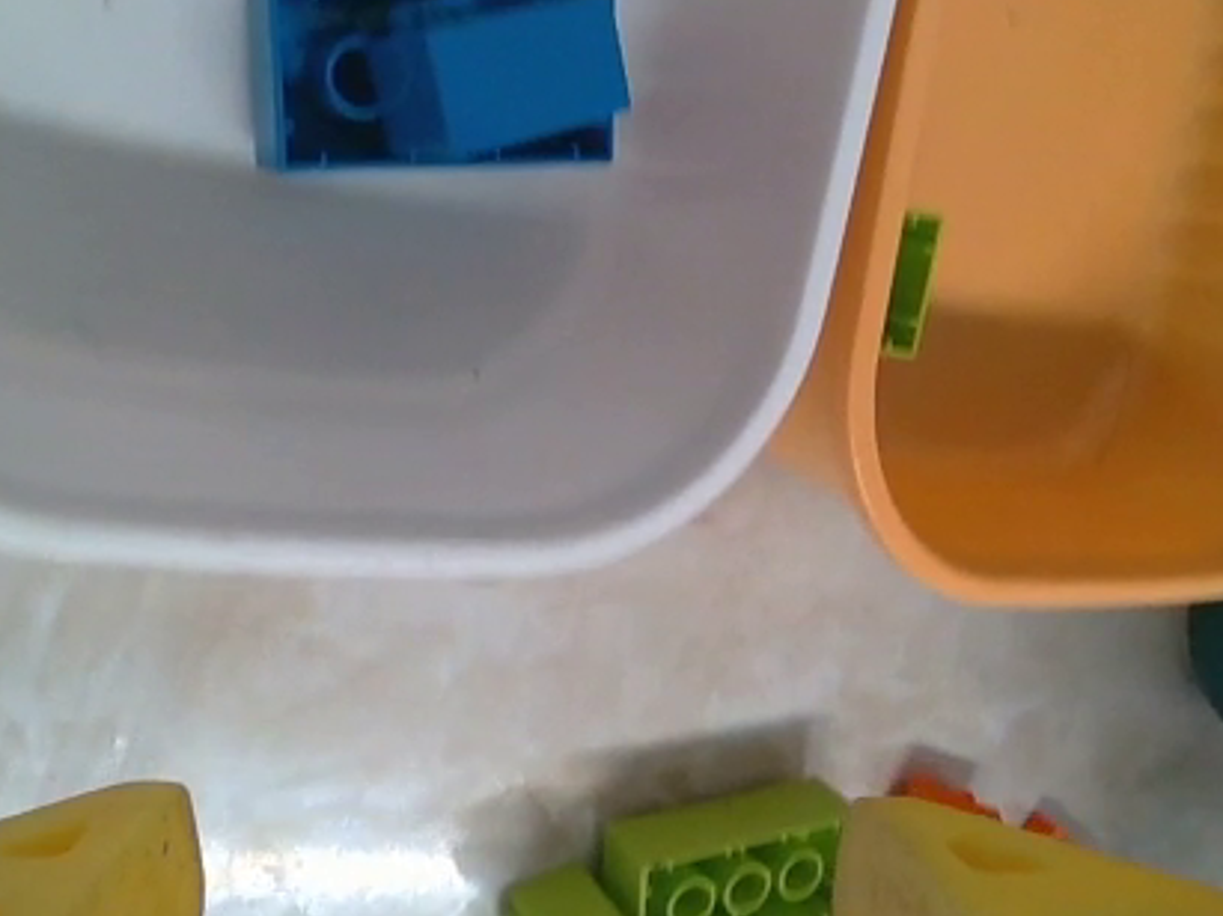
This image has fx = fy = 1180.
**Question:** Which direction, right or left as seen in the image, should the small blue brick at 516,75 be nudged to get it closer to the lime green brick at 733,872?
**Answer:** Right

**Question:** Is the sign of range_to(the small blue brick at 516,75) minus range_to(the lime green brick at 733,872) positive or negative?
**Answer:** Negative

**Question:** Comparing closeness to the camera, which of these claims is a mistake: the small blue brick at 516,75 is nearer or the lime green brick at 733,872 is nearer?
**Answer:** The lime green brick is nearer

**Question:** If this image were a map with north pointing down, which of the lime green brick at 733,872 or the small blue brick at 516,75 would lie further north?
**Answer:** The lime green brick

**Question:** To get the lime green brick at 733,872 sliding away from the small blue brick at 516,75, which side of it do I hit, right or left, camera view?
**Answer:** Left

